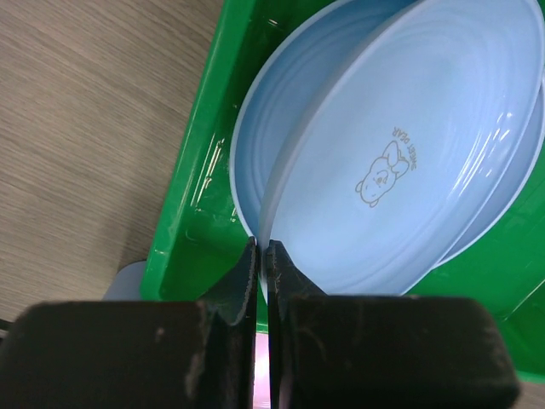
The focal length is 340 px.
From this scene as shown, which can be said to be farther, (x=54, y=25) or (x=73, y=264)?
(x=73, y=264)

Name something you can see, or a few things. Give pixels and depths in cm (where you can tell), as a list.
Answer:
- light blue plate (409,161): 19.7 cm
- green plastic bin (194,179)

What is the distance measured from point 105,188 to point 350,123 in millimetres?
168

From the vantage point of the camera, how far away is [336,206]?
195 millimetres

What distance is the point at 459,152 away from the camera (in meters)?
0.206

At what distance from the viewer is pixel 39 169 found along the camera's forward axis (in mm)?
215

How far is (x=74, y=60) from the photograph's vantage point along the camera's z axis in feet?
0.612

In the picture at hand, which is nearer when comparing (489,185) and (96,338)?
(96,338)

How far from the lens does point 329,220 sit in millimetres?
198

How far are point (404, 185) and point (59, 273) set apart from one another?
0.858ft

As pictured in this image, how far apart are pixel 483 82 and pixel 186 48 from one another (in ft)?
0.546

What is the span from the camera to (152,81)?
197mm

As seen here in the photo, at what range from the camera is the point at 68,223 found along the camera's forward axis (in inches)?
9.33

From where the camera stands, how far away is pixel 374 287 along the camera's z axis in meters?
0.237

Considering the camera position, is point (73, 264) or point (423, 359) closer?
point (423, 359)

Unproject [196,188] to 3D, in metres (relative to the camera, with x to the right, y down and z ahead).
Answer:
(-0.053, -0.012, 0.232)

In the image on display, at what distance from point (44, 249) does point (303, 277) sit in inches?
9.06

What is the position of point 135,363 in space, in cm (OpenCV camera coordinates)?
(-1.3, 1.4, 3.0)
